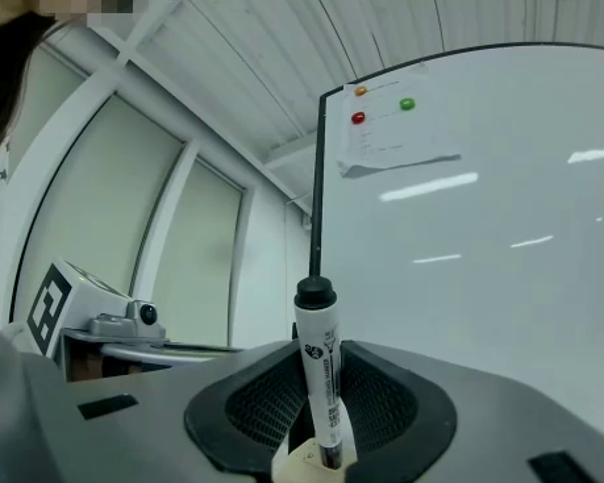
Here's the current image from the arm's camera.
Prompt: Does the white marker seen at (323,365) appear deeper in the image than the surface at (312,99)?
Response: no

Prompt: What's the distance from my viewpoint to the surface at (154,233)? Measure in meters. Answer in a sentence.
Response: Looking through the camera, the surface at (154,233) is about 0.925 m away.

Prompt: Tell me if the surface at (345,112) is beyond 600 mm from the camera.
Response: no

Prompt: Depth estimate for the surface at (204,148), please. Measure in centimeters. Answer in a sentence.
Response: Looking through the camera, the surface at (204,148) is about 119.9 cm away.

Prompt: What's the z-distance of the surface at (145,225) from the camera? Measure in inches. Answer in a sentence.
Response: The z-distance from the camera to the surface at (145,225) is 38.2 in.

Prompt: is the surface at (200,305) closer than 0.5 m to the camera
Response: no

